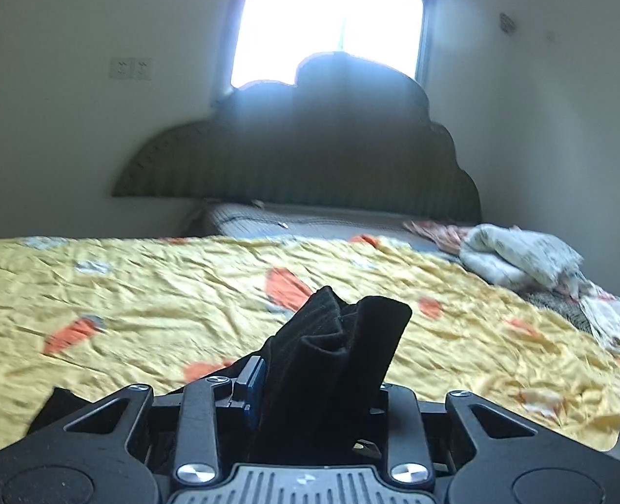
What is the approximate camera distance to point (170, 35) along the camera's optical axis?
4.097ft

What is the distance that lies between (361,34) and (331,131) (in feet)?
1.914

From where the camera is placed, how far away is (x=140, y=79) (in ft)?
4.114

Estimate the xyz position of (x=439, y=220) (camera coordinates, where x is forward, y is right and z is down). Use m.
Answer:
(2.059, 0.759, -0.191)

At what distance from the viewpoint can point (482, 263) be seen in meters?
1.048

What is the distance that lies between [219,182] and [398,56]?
119.0 centimetres

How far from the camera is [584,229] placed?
63.51 inches

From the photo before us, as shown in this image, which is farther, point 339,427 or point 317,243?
point 317,243

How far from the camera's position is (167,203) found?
1.433 meters

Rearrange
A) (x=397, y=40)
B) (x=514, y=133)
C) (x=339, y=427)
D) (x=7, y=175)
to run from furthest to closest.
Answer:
(x=514, y=133) → (x=397, y=40) → (x=7, y=175) → (x=339, y=427)

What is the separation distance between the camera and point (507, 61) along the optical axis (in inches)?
80.76

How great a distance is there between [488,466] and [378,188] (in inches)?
72.06

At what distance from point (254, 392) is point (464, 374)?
0.420 meters

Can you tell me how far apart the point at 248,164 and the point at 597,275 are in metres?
1.863

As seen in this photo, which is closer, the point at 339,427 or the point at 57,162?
the point at 339,427

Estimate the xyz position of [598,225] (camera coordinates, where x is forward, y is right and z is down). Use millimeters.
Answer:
(1526, 1570, -182)

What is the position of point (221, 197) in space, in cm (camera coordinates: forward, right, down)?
(150.7, -37.3, -23.4)

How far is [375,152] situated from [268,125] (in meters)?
0.562

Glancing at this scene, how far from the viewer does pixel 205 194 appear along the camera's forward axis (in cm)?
147.5

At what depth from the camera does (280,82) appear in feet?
4.827

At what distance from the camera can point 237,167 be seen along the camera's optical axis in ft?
4.924

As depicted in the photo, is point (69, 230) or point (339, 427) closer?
point (339, 427)

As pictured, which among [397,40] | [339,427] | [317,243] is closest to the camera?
[339,427]
